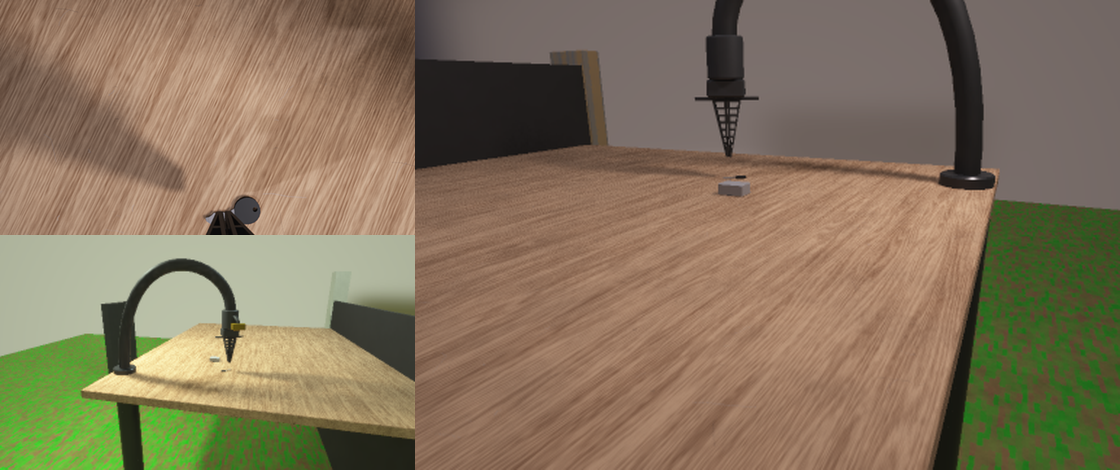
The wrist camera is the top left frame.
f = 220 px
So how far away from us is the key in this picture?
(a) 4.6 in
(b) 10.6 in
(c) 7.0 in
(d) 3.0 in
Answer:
c
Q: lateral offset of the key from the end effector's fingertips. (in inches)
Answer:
right 0.7 in
